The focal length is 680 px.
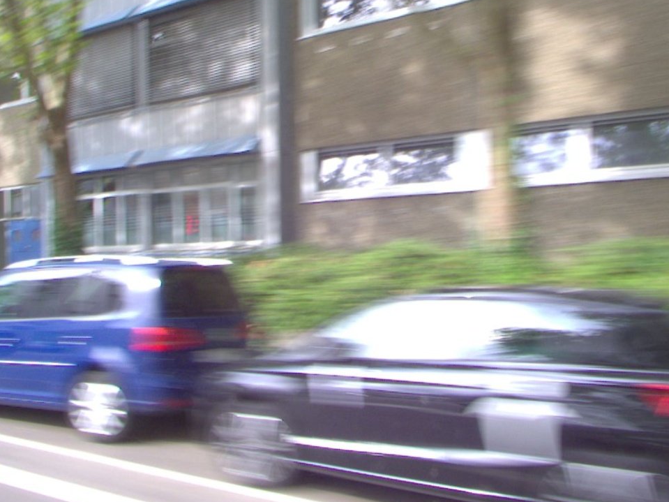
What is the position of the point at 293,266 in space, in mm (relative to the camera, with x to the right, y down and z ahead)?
(-638, 230, 10883)

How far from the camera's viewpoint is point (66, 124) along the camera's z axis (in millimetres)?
15245

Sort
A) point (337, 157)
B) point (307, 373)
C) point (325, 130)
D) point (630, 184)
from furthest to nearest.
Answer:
point (337, 157), point (325, 130), point (630, 184), point (307, 373)

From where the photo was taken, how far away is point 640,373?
3477 millimetres

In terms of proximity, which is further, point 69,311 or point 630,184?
point 630,184

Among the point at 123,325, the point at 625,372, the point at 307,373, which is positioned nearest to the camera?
the point at 625,372

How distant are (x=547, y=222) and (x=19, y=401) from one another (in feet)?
32.1

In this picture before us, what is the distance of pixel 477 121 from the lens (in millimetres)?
13940

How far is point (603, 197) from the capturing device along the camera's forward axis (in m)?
12.5

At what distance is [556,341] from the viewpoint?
159 inches

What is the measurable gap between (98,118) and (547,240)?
515 inches

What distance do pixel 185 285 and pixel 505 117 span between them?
491 cm

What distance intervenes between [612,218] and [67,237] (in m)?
11.2

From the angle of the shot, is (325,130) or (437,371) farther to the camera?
(325,130)

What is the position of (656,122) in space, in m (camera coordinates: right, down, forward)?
(5.97, -2.29, 12.46)

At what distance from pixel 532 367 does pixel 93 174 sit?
18.4m

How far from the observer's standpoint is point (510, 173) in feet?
30.7

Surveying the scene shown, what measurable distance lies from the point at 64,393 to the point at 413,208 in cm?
955

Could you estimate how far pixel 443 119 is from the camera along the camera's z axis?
14414 mm

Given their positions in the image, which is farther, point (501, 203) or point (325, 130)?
point (325, 130)

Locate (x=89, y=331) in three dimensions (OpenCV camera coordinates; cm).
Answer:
(-225, 72, 643)

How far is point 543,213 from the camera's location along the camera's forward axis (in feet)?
43.3

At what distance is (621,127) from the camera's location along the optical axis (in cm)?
1293
